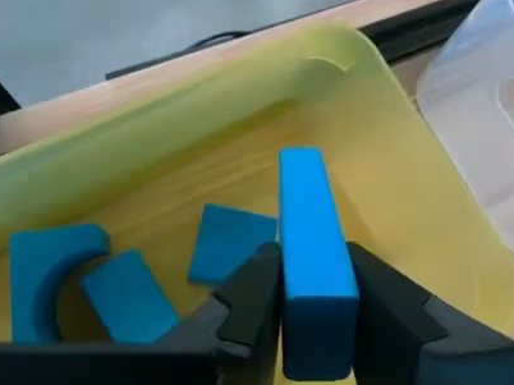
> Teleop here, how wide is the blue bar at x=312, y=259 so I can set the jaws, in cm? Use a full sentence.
Side to side, the width of the blue bar at x=312, y=259 is about 1.4 cm.
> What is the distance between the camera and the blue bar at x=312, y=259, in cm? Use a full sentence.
In this image, the depth of the blue bar at x=312, y=259 is roughly 8.8 cm.
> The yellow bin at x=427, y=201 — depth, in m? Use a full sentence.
The yellow bin at x=427, y=201 has a depth from the camera of 0.163 m.
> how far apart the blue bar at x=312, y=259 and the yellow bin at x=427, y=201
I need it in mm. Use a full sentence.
The direct distance between the blue bar at x=312, y=259 and the yellow bin at x=427, y=201 works out to 92 mm.
